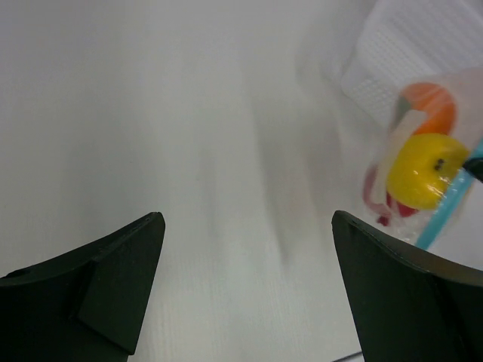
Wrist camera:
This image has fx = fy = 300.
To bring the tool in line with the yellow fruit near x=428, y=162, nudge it right.
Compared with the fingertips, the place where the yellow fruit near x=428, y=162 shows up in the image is higher.
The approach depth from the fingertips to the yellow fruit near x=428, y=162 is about 4.2 inches.
